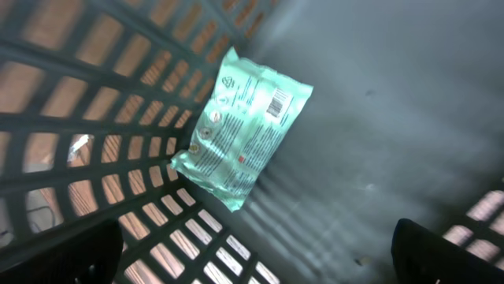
Query: Depth to the package, please. A rough figure will do.
Result: Its depth is about 23 cm.
Query: Judging by the image, how wide do you think the package is? A rough figure will do.
Result: About 8 cm.
